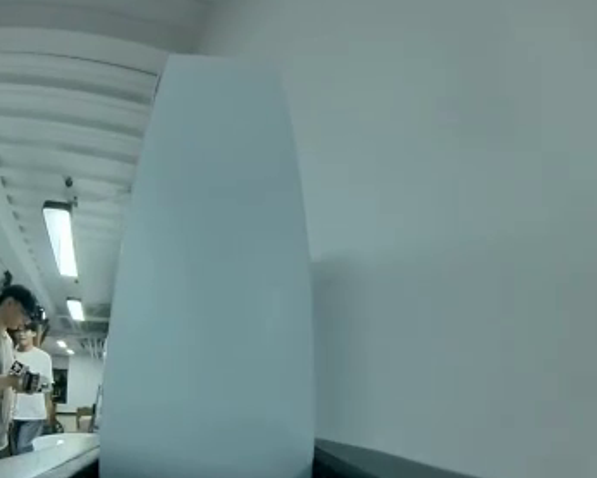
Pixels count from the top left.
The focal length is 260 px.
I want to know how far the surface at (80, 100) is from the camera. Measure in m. 1.094 m.
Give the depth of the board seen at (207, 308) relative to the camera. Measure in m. 0.083 m.
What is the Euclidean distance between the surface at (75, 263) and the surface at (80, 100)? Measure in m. 1.390 m.
